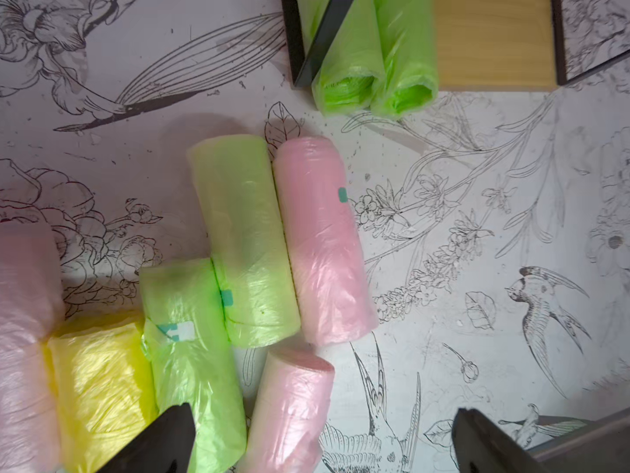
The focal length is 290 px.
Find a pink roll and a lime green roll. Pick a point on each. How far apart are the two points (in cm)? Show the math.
Pink roll: pixel (337, 311), depth ~ 21.0 cm
Lime green roll: pixel (186, 340), depth ~ 17.7 cm
Gap across the image ~ 9.3 cm
Depth gap = 21.0 - 17.7 = 3.3 cm
Straight-line distance = sqrt(gap across the image**2 + depth gap**2) = sqrt(9.3**2 + 3.3**2) = 9.9 cm
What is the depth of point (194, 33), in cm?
22.1
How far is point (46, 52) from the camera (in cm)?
19.6
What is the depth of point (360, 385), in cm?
26.6
